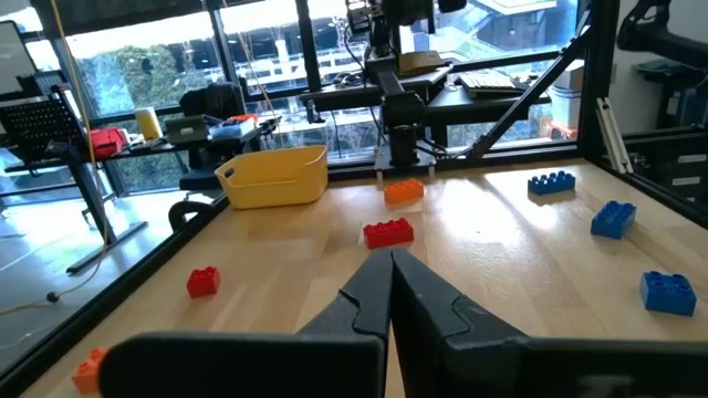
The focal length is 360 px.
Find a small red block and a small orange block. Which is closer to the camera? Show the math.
Small red block: at (202, 283), depth ≈ 43.9 cm
Small orange block: at (404, 191), depth ≈ 63.1 cm
Compare the depths: 43.9 < 63.1
Answer: small red block
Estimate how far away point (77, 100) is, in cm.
230.3
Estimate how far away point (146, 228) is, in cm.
331.8
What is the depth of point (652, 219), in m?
0.464
